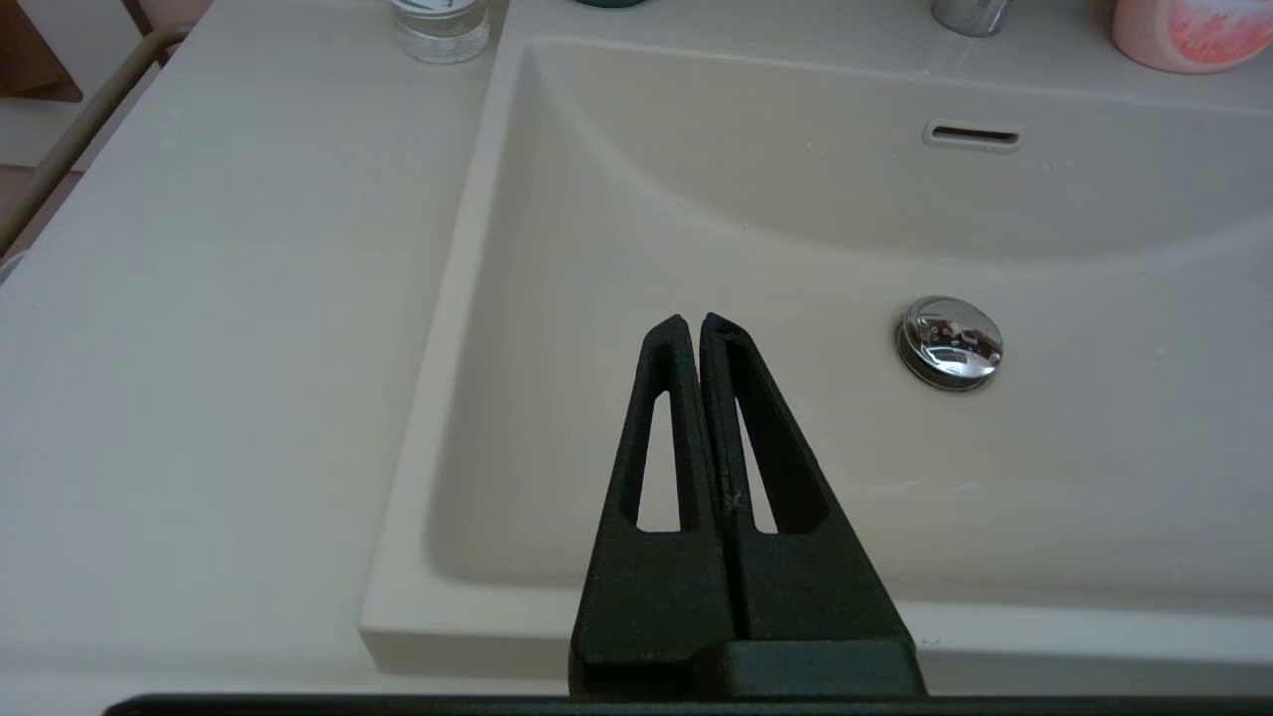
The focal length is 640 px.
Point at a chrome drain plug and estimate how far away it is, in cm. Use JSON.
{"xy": [948, 334], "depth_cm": 42.6}
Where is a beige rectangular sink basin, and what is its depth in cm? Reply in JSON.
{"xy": [709, 175], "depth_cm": 43.7}
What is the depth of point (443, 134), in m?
0.407
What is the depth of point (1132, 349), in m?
0.432
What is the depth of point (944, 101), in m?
0.405
